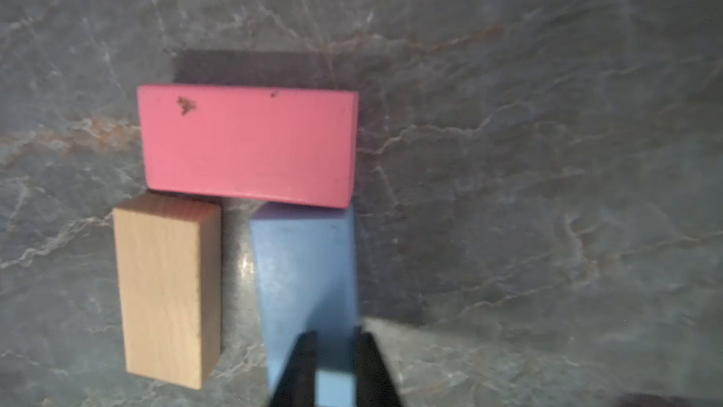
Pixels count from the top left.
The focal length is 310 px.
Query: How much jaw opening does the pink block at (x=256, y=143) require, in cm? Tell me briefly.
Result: A gripper closing on the pink block at (x=256, y=143) needs an opening of about 2.8cm.
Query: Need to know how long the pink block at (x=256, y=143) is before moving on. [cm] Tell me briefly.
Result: The overall length of the pink block at (x=256, y=143) works out to 6.1cm.
